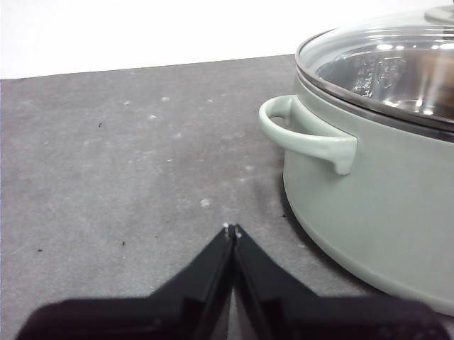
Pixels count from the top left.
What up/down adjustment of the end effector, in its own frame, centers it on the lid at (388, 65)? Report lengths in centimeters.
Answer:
Move 5.7 cm up.
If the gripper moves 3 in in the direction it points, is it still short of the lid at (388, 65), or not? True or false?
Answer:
true
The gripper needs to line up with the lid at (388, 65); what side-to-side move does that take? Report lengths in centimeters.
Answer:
Just about 15.0 cm right.
